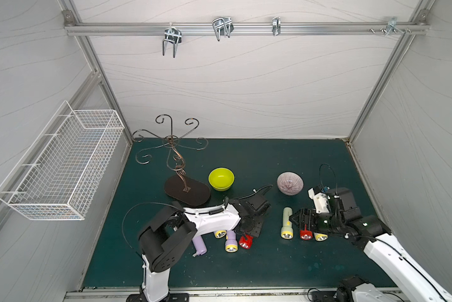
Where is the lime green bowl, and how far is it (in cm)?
(221, 179), 105.2 cm
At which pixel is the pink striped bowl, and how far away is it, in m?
(290, 184), 1.046 m
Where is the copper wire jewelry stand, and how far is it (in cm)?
(175, 187), 101.9 cm
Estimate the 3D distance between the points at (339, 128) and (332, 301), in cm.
81.7
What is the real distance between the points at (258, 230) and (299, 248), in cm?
19.2
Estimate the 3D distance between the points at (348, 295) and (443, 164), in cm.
50.4
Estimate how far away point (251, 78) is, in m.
1.013
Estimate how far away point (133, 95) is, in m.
1.051
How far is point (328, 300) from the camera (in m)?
0.747
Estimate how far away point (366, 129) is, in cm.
116.5
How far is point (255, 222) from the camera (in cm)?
80.1
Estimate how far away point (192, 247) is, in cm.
86.7
